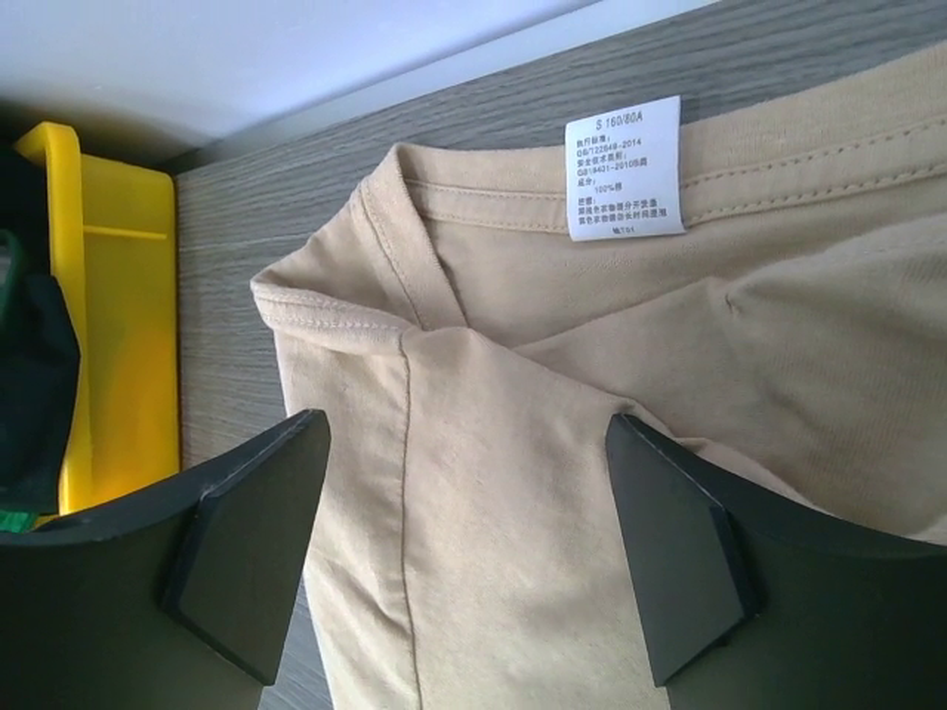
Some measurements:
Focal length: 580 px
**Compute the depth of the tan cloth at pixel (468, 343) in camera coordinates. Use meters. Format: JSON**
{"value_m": 0.172}

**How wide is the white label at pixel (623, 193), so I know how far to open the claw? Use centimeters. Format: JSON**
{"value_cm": 2.9}

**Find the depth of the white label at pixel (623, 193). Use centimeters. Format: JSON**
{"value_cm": 14.1}

